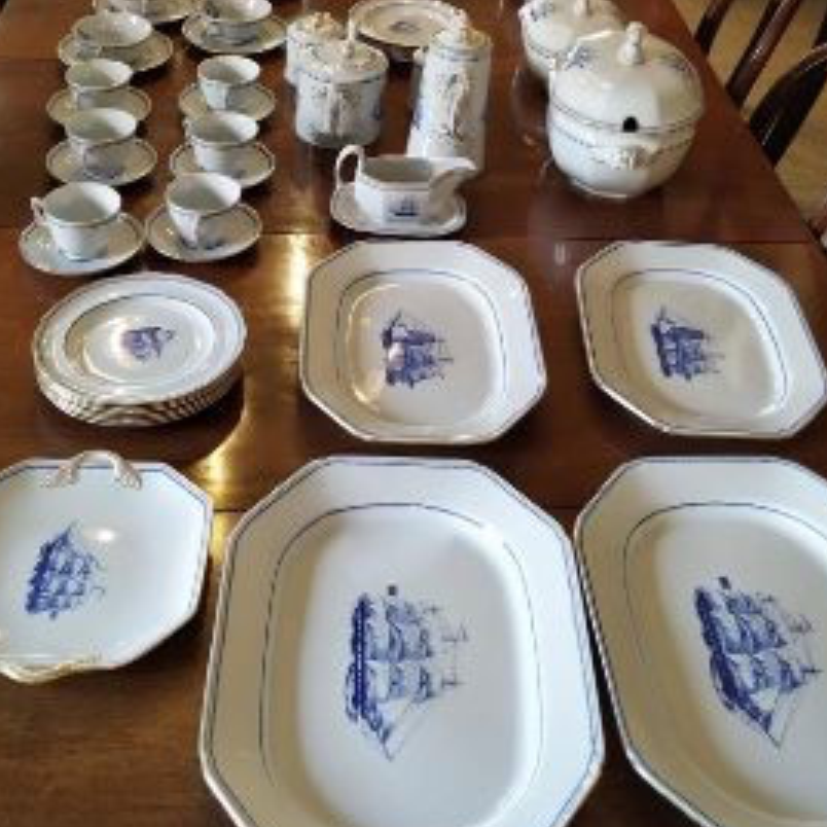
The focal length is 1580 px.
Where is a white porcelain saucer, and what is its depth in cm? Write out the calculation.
Position in the image: (393, 229)
Endpoints: (331, 211), (464, 226)
Apparent span = √((464 - 331)² + (226 - 211)²) = 134 px
Actual span ≈ 16.4 cm
Depth = focal length × actual span / apparent span = 1580 × 16.4 / 134 = 193.4 cm
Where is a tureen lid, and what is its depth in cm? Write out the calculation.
Position in the image: (627, 81)
Endpoints: (553, 72), (698, 91)
Apparent span = √((698 - 553)² + (91 - 72)²) = 146 px
Actual span ≈ 18.0 cm
Depth = focal length × actual span / apparent span = 1580 × 18.0 / 146 = 194.8 cm
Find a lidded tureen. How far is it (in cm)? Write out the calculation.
Position in the image: (621, 112)
Endpoints: (600, 195), (643, 26)
Apparent span = √((643 - 600)² + (195 - 26)²) = 174 px
Actual span ≈ 21.6 cm
Depth = focal length × actual span / apparent span = 1580 × 21.6 / 174 = 196.1 cm
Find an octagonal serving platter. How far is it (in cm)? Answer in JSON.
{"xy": [399, 680], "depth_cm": 145.4}
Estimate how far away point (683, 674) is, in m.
1.478
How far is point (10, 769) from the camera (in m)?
1.348
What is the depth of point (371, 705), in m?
1.432
